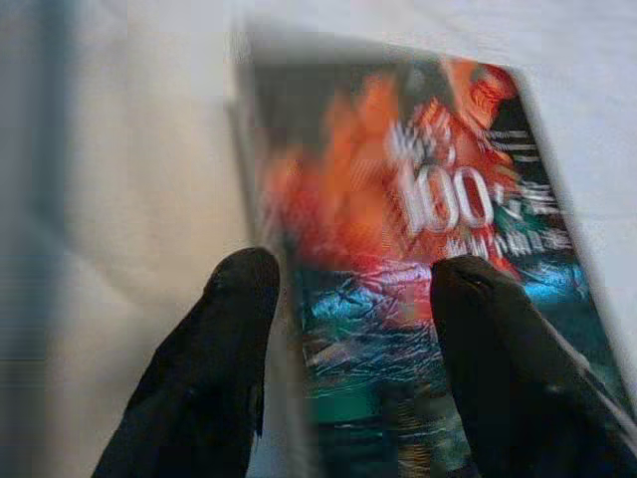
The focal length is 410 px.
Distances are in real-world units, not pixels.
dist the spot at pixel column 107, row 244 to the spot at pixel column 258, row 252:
78 mm.
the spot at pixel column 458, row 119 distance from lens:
165 mm.
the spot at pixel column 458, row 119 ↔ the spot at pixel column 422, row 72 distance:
27 mm.
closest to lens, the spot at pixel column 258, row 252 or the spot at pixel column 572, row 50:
The spot at pixel column 258, row 252.
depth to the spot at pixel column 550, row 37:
242 mm.
